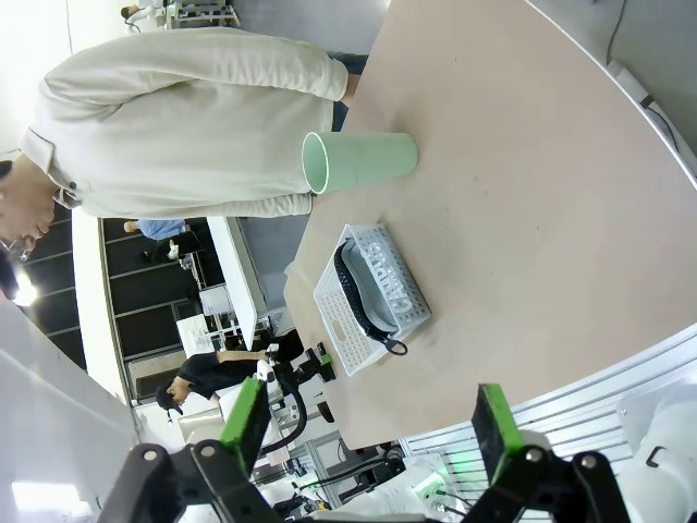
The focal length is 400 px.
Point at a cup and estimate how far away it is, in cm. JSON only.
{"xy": [340, 160], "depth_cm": 47.1}
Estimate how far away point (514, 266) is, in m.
0.448
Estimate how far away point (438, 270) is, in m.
0.574
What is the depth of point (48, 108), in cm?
52.2
